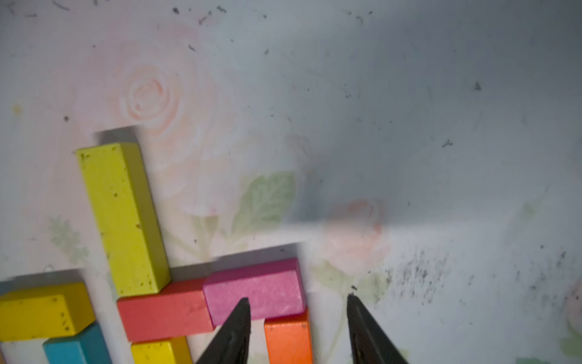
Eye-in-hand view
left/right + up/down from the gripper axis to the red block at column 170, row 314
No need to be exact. left by 0.08 m, then down by 0.04 m
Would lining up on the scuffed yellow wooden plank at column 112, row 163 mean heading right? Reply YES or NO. NO
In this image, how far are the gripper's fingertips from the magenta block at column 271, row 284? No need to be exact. 0.03 m
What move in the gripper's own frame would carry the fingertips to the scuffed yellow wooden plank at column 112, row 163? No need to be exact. left by 0.11 m, then up by 0.05 m, then forward by 0.05 m
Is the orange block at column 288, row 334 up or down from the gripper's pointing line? down
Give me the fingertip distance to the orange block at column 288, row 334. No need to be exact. 0.05 m
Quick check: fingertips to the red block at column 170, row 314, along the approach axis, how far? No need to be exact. 0.02 m
